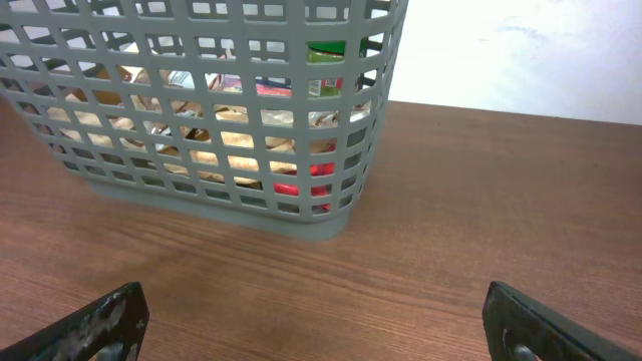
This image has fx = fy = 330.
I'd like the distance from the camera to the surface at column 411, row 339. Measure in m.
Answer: From where the picture was taken, the surface at column 411, row 339 is about 0.244 m away.
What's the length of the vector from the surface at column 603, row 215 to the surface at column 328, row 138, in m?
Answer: The surface at column 603, row 215 and the surface at column 328, row 138 sit about 0.333 m from each other.
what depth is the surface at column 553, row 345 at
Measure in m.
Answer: The distance from the camera to the surface at column 553, row 345 is 0.068 m.
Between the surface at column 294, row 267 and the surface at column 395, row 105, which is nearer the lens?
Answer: Of the surface at column 395, row 105 and the surface at column 294, row 267, nearest the camera position is the surface at column 294, row 267.
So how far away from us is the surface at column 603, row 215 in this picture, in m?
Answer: Looking through the camera, the surface at column 603, row 215 is about 0.351 m away.
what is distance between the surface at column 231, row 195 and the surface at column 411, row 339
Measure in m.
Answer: The real-world distance between the surface at column 231, row 195 and the surface at column 411, row 339 is approximately 0.192 m.
